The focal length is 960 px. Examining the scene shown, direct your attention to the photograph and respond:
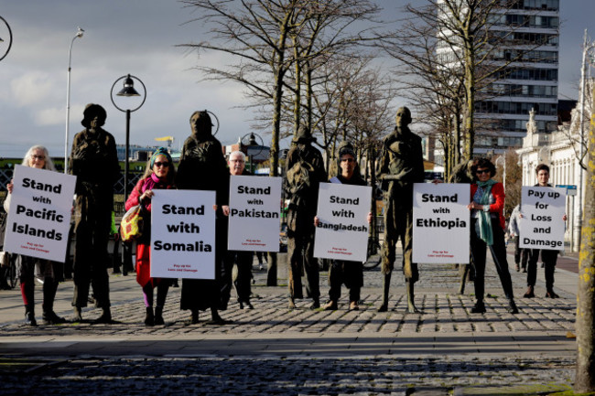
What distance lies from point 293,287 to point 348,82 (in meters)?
19.3

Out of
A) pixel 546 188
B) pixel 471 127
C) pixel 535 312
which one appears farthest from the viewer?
pixel 471 127

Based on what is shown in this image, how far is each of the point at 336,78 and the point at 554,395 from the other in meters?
22.0

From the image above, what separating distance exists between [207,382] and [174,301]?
26.5ft

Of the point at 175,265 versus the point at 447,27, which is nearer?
the point at 175,265

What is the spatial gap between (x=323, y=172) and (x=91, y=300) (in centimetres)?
383

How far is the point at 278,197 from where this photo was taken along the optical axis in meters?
12.4

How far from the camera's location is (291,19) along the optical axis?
18281 millimetres

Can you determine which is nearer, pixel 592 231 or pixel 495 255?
pixel 592 231

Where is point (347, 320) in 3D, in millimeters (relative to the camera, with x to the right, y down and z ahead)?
(570, 1401, 11000)

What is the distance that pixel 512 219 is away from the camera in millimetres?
23219

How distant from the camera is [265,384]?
6.45 metres

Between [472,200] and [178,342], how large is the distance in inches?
192

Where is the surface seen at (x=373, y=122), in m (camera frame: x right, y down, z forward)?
(2.82, -2.84, 35.94)

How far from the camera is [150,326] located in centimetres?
1044

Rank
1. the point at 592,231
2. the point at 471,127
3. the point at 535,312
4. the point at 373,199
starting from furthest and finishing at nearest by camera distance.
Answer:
1. the point at 373,199
2. the point at 471,127
3. the point at 535,312
4. the point at 592,231

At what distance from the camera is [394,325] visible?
10484mm

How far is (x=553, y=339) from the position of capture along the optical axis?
9.03 m

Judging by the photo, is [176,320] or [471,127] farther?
[471,127]

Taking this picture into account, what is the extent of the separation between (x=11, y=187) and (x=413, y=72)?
12641 millimetres

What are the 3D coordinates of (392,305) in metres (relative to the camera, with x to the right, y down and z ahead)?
(1.32, 1.49, 13.38)

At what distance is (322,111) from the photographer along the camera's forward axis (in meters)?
30.1

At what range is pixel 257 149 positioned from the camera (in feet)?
97.7
